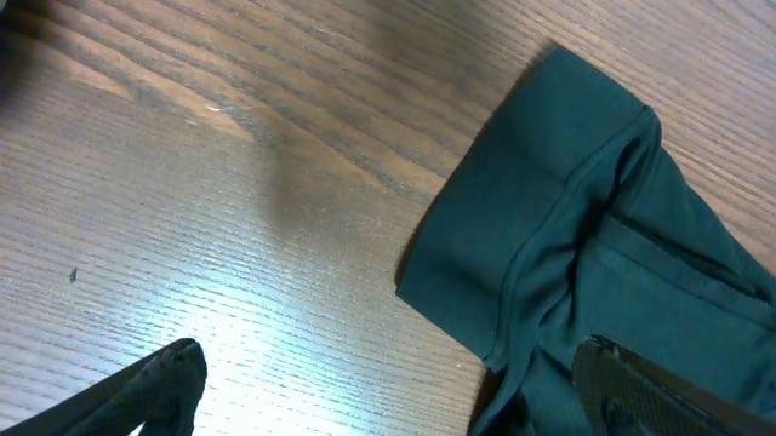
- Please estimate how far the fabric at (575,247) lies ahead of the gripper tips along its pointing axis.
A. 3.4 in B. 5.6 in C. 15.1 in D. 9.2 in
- B.
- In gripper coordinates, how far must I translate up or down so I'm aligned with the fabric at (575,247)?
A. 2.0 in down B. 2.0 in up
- A.
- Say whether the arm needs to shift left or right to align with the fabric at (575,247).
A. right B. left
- A.
